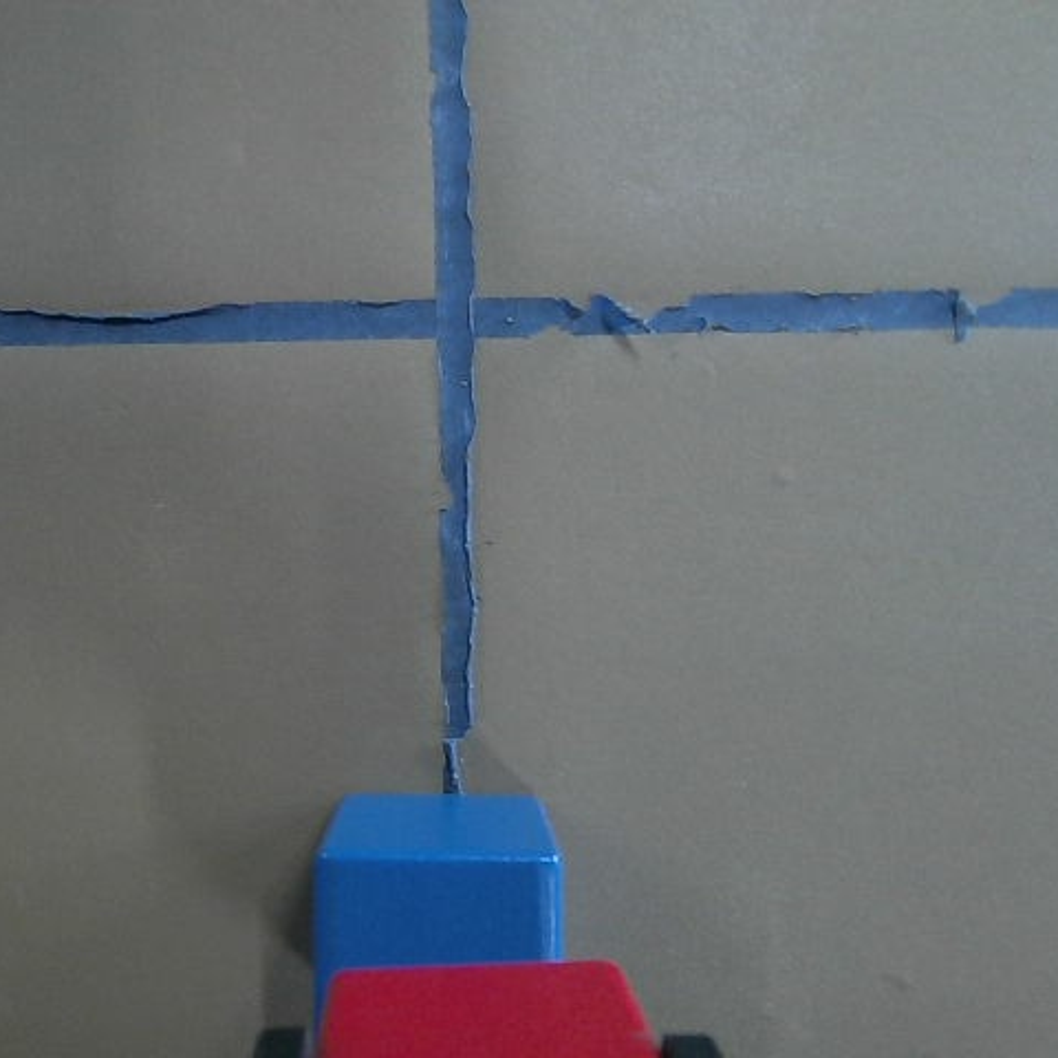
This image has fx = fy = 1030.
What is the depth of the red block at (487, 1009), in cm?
16.0
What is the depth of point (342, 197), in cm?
25.8
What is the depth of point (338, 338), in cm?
25.7
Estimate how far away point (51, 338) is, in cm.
25.8
